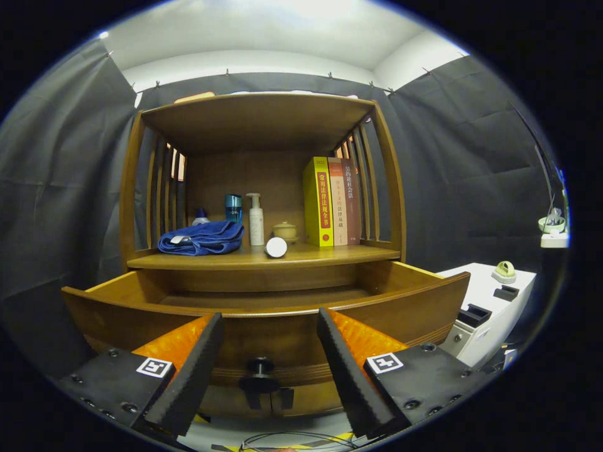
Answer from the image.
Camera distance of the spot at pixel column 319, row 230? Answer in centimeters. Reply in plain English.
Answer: From the lens, the spot at pixel column 319, row 230 is about 53.9 centimeters away.
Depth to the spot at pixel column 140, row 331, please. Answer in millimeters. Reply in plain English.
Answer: The distance from the camera to the spot at pixel column 140, row 331 is 131 millimeters.
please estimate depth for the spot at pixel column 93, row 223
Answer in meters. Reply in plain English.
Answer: The spot at pixel column 93, row 223 sits 0.590 meters from the camera.
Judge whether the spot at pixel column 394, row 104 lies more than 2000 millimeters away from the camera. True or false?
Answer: false
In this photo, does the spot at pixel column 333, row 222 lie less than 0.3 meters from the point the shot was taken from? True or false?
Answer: false
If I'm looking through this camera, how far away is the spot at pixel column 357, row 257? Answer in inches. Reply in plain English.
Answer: Along the camera's viewing axis, the spot at pixel column 357, row 257 is 14.0 inches out.
